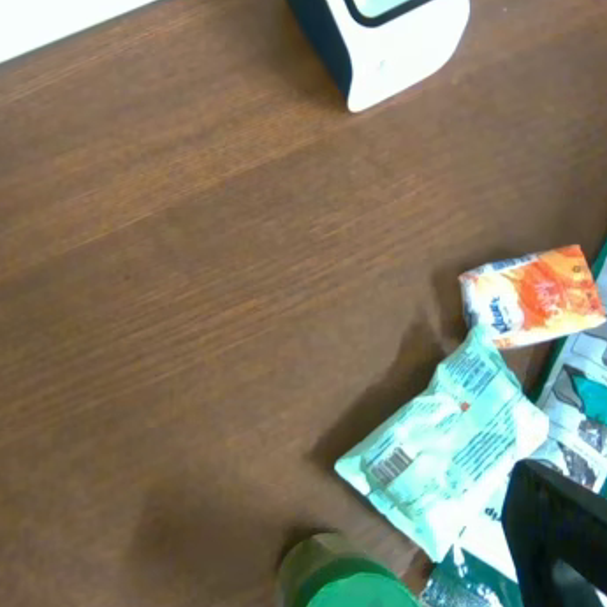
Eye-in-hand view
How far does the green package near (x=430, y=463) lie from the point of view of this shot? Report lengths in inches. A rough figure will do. 13 in
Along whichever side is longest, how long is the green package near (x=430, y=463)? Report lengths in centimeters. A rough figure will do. 11 cm
